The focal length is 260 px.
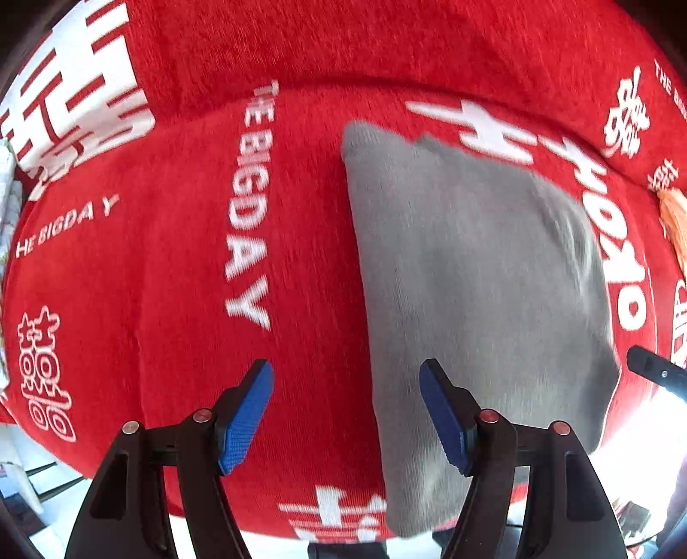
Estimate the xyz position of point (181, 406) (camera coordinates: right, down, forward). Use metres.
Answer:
(-0.134, 0.094, 0.174)

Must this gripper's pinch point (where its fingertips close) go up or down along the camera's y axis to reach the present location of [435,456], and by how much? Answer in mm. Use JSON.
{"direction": "down", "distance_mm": 56}

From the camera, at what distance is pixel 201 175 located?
210 millimetres

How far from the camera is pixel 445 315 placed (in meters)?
0.145

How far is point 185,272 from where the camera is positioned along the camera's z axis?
194 millimetres

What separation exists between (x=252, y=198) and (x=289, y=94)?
14.0 centimetres

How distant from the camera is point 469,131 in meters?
0.230

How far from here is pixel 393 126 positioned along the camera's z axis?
224 millimetres

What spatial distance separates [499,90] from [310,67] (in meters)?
0.233

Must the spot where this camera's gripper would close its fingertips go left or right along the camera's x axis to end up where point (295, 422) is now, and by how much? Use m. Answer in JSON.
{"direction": "left", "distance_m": 0.035}

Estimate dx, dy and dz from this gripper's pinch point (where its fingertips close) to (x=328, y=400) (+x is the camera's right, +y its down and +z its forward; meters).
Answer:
(-0.011, 0.041, 0.044)

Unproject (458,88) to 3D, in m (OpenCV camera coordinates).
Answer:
(0.140, -0.251, 0.236)

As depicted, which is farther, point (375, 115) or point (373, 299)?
point (375, 115)

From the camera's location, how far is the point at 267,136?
21.7cm

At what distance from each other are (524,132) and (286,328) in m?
0.362

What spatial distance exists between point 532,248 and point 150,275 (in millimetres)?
317

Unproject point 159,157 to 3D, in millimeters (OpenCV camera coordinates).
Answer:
(-210, -152, 220)

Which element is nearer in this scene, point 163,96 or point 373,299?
point 373,299

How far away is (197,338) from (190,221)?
4.02 inches

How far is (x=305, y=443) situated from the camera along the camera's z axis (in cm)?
16.8

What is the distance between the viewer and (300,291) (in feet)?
0.627

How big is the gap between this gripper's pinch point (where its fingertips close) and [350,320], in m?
0.058

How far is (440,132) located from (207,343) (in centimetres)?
29.1

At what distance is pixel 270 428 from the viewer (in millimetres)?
170
